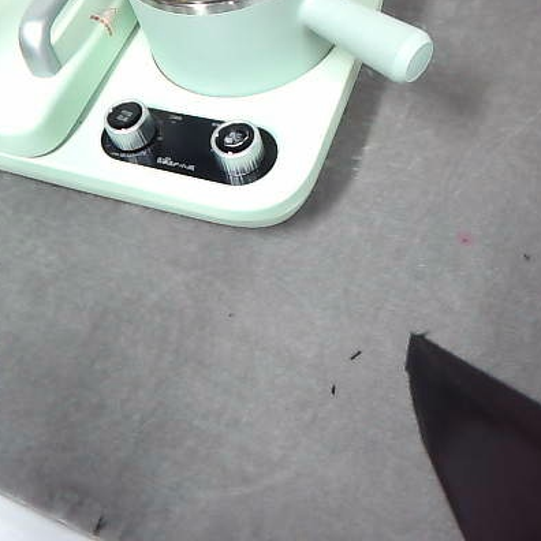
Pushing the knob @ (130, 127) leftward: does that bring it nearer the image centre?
No
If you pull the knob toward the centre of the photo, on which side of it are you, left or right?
Right
